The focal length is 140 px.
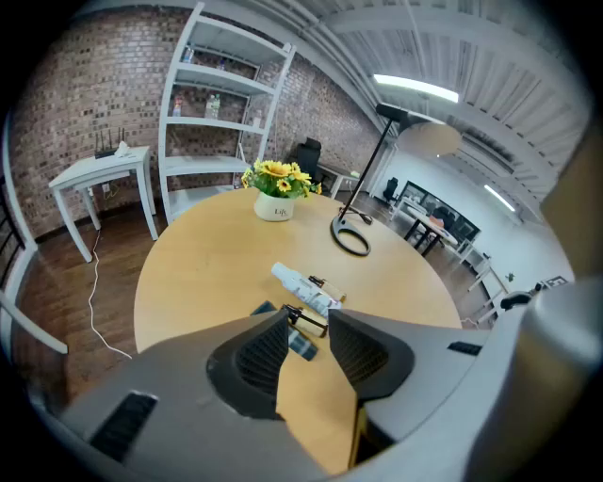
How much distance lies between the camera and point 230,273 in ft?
0.826

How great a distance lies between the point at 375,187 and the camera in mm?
5482

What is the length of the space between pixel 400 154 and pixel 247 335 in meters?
6.632

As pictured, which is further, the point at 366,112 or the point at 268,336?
the point at 366,112

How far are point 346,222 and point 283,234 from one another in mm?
284

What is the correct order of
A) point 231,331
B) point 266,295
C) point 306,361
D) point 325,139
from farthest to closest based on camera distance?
point 325,139
point 266,295
point 306,361
point 231,331

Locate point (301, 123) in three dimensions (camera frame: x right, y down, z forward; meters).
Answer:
(-0.072, -1.964, 2.095)

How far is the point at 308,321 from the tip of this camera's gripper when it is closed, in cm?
12.6

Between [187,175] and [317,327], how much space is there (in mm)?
2154

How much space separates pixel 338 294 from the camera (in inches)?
10.06

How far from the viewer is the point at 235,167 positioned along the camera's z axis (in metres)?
1.359

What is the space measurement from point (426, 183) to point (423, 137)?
1.609m

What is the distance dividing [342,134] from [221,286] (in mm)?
3852

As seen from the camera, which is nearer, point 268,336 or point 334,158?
point 268,336

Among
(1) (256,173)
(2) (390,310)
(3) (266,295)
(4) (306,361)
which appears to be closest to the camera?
(4) (306,361)

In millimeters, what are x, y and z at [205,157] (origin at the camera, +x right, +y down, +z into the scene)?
(-1186, -943, 1368)

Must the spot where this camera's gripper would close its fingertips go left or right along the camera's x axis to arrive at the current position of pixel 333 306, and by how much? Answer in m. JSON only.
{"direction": "right", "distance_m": 0.039}

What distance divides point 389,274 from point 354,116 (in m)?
4.033

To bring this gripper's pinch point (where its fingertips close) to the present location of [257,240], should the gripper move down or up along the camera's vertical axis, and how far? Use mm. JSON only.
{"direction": "up", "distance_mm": 43}

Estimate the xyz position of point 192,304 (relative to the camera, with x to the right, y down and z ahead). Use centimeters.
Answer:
(-18.0, 11.0, 18.0)

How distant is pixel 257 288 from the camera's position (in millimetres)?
248

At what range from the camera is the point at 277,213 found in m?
0.426

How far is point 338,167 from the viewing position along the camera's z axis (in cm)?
359.8

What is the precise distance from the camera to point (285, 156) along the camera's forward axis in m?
2.328

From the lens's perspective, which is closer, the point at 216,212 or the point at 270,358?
the point at 270,358

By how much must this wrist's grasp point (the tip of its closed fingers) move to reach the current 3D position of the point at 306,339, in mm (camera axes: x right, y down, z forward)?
(-6, 108, 84)

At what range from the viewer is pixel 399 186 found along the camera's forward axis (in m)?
4.799
